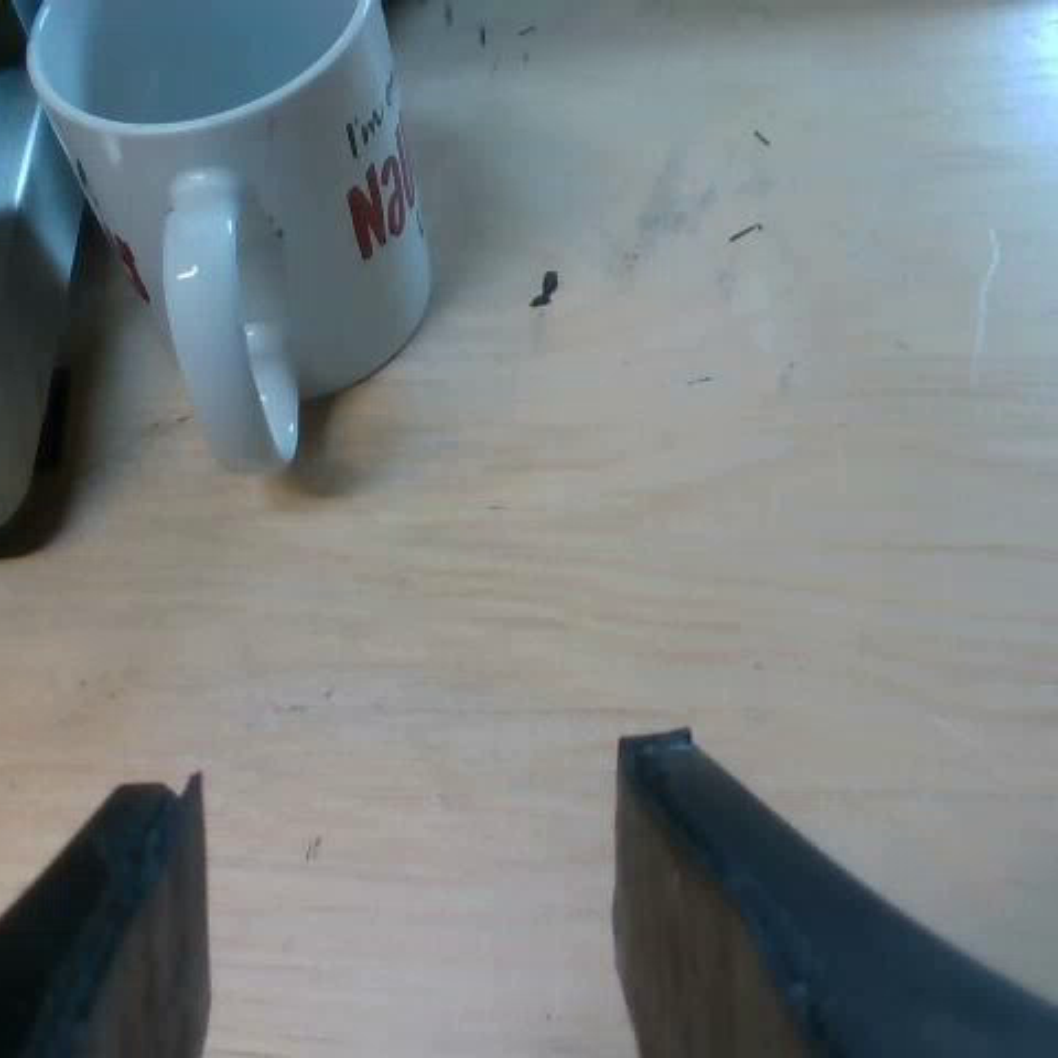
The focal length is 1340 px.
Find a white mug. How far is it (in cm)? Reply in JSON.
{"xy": [254, 188], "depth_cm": 29.4}
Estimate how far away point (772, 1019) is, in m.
0.086
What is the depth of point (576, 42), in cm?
41.4
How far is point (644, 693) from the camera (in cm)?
29.5
